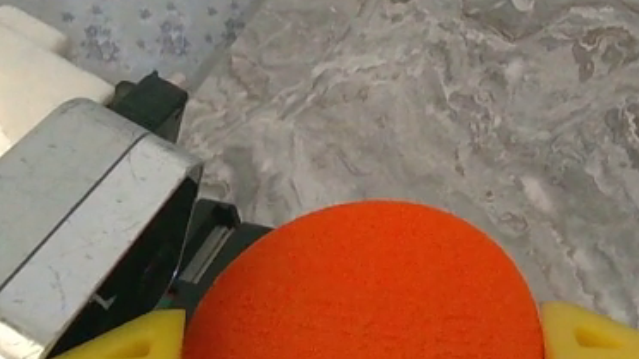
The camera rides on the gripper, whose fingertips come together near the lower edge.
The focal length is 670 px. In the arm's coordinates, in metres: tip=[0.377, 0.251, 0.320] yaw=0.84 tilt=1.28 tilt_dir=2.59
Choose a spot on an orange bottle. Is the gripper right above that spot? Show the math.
Orange bottle: pixel (368, 354)
Spot straight below the gripper: (360, 349)
Gap right in the picture ≈ 0.008 m
Gap up in the picture ≈ -0.008 m
Picture right, in the arm's axes = (cos(yaw), sin(yaw)) = (cos(0.84), sin(0.84)) = (0.667, 0.745)
Picture up, in the arm's axes = (-sin(yaw), cos(yaw)) = (-0.745, 0.667)
Move = gap right × picture right + gap up × picture up = 0.008 × (0.667, 0.745) + (-0.008) × (-0.745, 0.667) = (0.011, 0.001) m
New position = tip + move = (0.377, 0.251) + (0.011, 0.001) = (0.388, 0.252) m
Distance to move = √(0.011² + 0.001²) = 0.011 m
Lined up (within 0.02 m)? 0.011 < 0.02, so yes
